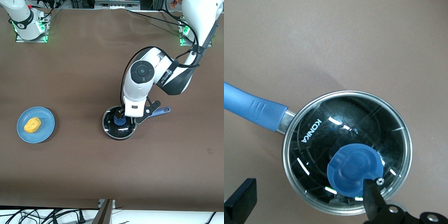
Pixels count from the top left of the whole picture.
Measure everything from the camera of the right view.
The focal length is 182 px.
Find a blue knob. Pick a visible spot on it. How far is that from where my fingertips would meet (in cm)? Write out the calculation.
Where the fingertips would meet: at (310, 182), depth: about 16.4 cm
Blue knob: at (355, 168), depth: about 20.2 cm
Ahead = object depth - fingertip depth = 20.2 - 16.4 = 3.8 cm
Right of the fingertips: about 4.8 cm
Down from the fingertips: about -0.1 cm
Total distance = sqrt(ahead^2 + right^2 + down^2) = sqrt(3.8^2 + 4.8^2 + (-0.1)^2) = 6.1 cm
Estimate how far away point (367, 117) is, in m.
0.26
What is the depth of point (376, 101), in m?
0.23
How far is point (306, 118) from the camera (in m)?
0.24
